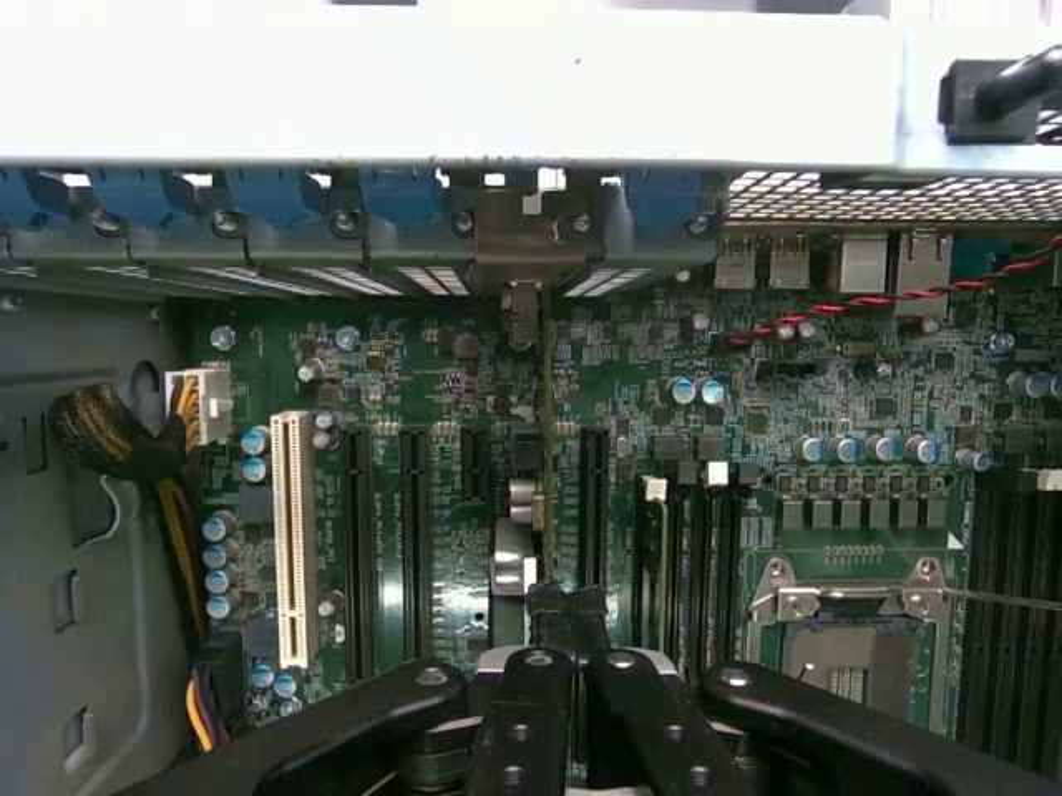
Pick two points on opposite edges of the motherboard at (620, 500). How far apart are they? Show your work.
True size ≈ 27.5 cm
Opposite edges: (203, 493), (976, 506)
Size in the image = √((976 - 203)² + (506 - 493)²) = 773 px
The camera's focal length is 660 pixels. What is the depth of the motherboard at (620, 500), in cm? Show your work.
Distance = focal length · true size / size in the image = 660 · 27.5 / 773 = 23.5 cm
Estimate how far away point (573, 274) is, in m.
0.137
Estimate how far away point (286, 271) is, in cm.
12.8
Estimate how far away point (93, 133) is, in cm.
7.1
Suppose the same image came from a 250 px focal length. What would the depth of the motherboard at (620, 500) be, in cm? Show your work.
Distance = focal length · true size / size in the image = 250 · 27.5 / 773 = 8.9 cm
